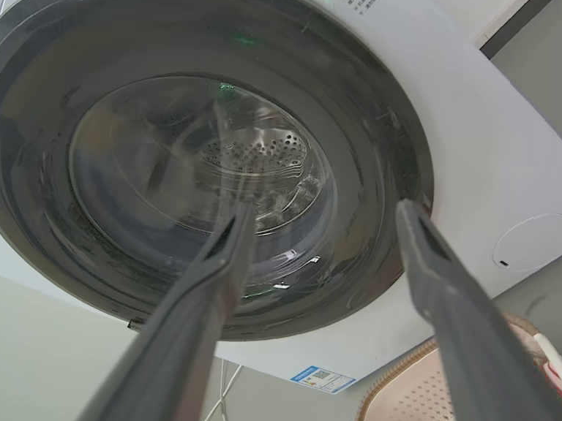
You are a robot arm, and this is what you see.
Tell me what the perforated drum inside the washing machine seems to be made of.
Shiny metal
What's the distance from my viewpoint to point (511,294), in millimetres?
559mm.
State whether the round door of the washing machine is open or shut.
Shut
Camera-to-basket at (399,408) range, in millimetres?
538mm.
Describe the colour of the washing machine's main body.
The washing machine's body is white.
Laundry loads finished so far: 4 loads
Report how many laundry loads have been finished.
4 loads
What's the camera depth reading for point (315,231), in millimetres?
485mm.
